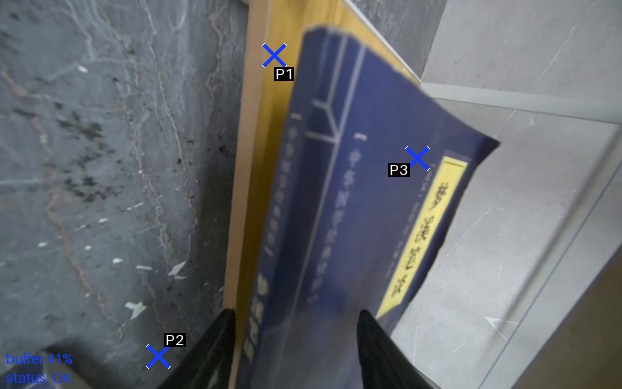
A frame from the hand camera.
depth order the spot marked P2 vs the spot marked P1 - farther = the spot marked P2
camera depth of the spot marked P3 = 8.3 centimetres
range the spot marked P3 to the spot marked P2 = 17.5 centimetres
